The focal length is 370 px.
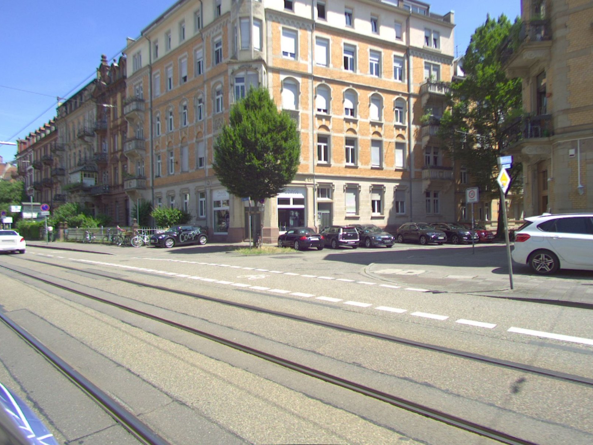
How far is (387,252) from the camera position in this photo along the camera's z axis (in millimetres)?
20753

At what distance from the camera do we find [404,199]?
3276cm

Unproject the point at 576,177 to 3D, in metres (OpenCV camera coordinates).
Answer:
(10.25, -1.61, 13.21)

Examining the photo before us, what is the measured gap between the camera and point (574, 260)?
29.7 feet

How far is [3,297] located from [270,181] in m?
14.1

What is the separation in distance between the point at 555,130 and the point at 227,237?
21083 millimetres

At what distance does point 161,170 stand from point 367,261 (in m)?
25.8

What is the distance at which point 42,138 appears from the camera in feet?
213

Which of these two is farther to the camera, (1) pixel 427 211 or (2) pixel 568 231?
(1) pixel 427 211

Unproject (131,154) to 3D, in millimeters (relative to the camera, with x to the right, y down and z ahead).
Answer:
(-16860, -6765, 38459)

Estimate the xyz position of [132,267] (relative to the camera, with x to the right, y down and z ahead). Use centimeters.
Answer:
(-605, 161, 1391)

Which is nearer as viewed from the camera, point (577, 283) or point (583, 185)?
point (577, 283)

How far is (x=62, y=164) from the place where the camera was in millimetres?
56278

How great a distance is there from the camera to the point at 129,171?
40018mm

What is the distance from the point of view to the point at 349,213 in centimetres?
3032

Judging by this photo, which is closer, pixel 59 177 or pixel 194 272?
pixel 194 272

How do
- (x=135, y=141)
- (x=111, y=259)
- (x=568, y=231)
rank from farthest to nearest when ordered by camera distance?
(x=135, y=141) > (x=111, y=259) > (x=568, y=231)

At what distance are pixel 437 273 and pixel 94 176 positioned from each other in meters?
46.5

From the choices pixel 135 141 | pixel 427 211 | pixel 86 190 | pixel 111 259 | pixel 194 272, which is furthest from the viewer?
pixel 86 190

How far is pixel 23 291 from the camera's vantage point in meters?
8.70

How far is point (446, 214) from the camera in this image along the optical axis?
34382 mm

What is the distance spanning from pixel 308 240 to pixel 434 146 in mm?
19196

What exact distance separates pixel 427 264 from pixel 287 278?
5.47 metres
